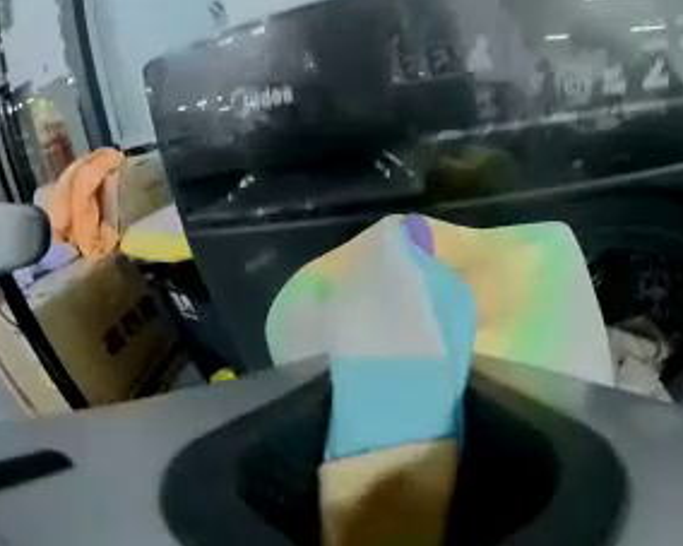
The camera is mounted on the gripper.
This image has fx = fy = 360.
1. When you look at this photo, can you tell me which of the two, the surface at [140, 34] or the surface at [381, 25], is positioned farther away from the camera that took it?
the surface at [140, 34]
2. whether the surface at [99, 8] is farther from the viewer than the surface at [268, 42]
Yes or no?
yes
3. Find the depth of the surface at [349, 46]. (Unit: centimetres)
18.0 cm
